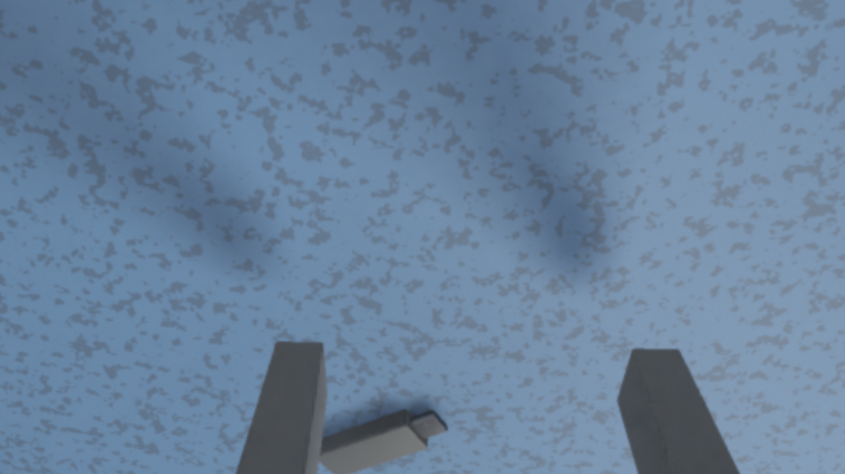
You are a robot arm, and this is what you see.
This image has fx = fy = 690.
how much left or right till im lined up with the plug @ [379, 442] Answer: 2.1 cm left
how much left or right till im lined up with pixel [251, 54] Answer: 4.2 cm left
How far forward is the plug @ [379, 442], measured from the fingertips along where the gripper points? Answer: 1.4 cm
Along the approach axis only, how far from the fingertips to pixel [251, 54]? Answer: 1.9 cm
